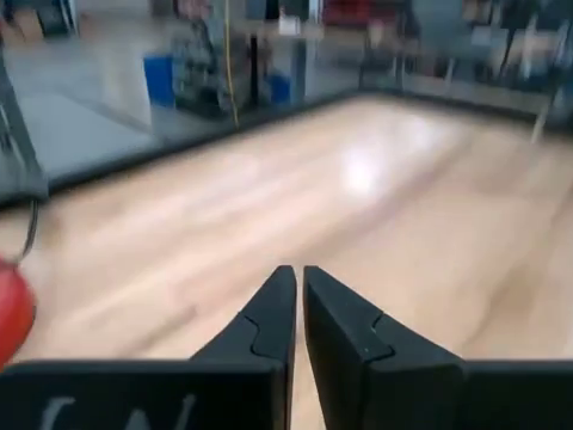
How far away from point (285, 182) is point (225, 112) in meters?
3.014

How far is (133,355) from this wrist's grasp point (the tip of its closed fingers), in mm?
179

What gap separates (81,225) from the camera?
36.1cm

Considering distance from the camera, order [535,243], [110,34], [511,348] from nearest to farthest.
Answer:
[511,348] < [535,243] < [110,34]

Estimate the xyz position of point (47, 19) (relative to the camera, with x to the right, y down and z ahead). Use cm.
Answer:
(-326.7, -266.3, 505.9)

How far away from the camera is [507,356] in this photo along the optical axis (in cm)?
26.1

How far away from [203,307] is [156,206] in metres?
0.163

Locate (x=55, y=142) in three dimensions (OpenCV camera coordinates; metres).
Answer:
(-1.762, -0.551, 2.833)

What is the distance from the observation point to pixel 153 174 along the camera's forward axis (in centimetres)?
46.3

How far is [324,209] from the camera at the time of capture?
0.416m

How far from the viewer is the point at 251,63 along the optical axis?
10.453 ft

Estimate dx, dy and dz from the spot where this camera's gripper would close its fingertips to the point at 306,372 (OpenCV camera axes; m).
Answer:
(0.008, 0.077, 0.130)

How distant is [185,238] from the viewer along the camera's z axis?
353mm

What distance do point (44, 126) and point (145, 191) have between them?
10.967 feet

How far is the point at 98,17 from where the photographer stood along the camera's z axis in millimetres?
5266

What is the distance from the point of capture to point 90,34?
5.345m

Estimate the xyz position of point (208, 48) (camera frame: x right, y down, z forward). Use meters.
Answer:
(-0.652, -1.378, 3.168)

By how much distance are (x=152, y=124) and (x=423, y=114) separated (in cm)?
296.6

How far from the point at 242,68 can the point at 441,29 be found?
1.658 metres

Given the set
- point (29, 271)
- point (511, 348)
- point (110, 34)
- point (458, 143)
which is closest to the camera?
point (511, 348)

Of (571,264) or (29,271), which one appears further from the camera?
(571,264)

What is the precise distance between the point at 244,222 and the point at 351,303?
0.309 metres

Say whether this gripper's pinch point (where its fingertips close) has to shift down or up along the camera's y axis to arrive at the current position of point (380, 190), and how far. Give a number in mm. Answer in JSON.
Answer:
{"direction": "up", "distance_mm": 49}

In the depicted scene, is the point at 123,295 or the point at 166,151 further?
the point at 166,151

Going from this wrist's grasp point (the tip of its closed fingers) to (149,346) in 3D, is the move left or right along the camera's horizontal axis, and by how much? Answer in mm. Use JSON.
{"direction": "left", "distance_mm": 93}

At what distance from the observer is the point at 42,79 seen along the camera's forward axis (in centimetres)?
434.4

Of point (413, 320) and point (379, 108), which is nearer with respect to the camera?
point (413, 320)
